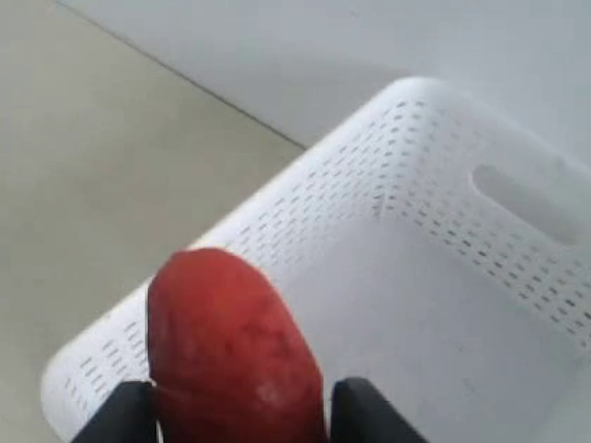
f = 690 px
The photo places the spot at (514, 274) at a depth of 13.3 inches.
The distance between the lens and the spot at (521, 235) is 12.7 inches.
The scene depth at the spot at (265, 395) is 3.9 inches.
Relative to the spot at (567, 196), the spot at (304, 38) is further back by 2.4 inches.
